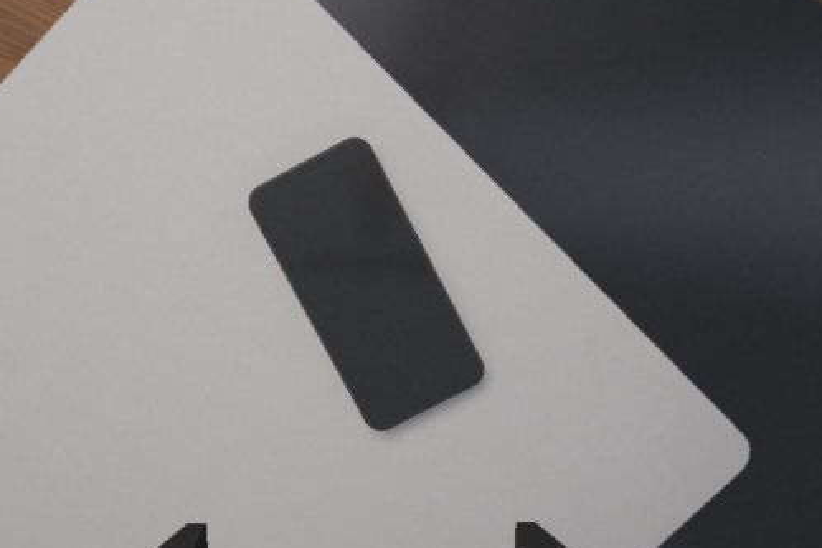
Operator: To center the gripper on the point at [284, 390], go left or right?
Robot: left
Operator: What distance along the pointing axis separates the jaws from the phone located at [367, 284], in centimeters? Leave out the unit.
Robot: 22.7
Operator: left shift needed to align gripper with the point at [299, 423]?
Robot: Yes
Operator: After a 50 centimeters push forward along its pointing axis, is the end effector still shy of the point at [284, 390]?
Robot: No
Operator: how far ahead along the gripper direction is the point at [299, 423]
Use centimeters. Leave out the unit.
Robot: 23.3
